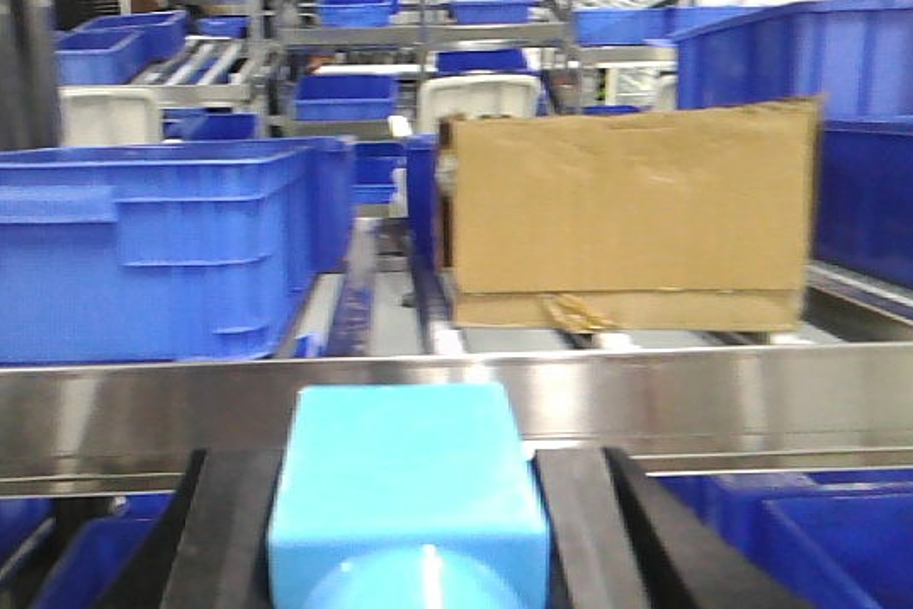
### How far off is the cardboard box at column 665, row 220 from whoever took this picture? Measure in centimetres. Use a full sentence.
The distance from the camera to the cardboard box at column 665, row 220 is 72.4 centimetres.

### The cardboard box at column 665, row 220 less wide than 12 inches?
Yes.

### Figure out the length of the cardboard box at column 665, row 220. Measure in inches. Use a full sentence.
The true length of the cardboard box at column 665, row 220, not its pixel size, is 11.7 inches.

